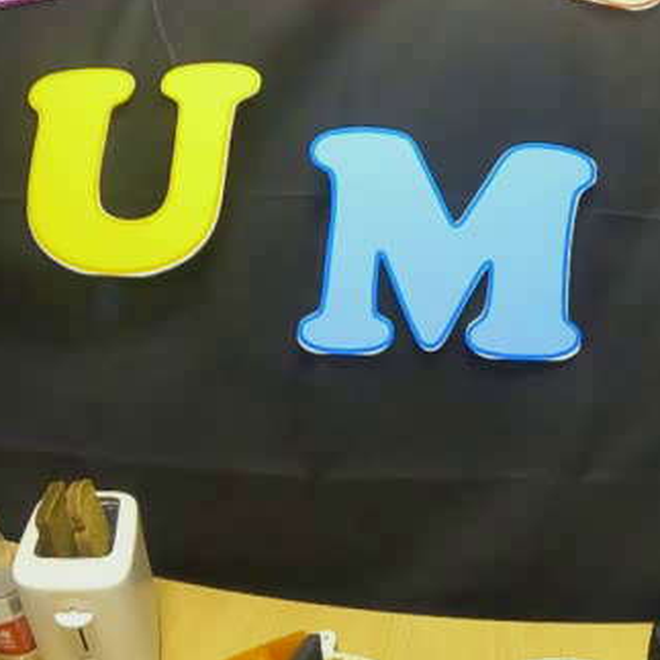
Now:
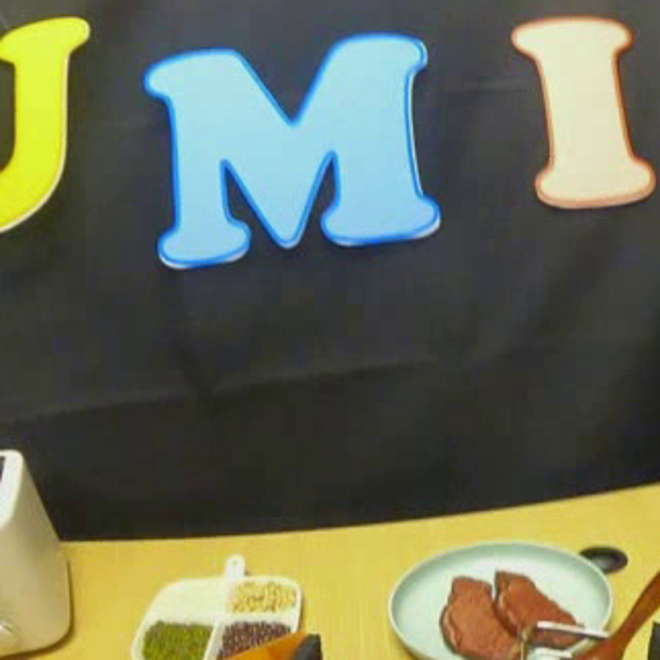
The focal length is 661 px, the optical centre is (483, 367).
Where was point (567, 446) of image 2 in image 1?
[649, 570]
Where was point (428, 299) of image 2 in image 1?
[552, 421]
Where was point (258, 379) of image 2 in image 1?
[375, 466]
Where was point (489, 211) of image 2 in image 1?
[628, 343]
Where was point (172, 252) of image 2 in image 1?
[312, 335]
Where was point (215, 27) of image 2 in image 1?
[389, 103]
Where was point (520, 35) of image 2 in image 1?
out of view
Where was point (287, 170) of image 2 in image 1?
[441, 272]
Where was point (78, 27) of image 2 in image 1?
[249, 77]
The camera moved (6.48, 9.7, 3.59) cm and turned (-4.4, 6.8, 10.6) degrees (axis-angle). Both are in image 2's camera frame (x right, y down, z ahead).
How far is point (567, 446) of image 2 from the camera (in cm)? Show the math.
In image 1: (649, 570)
Lens distortion: too large to triangulate
Depth: about 89.0 cm
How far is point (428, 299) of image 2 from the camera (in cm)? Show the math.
In image 1: (552, 421)
Lens distortion: too large to triangulate
Depth: about 82.3 cm
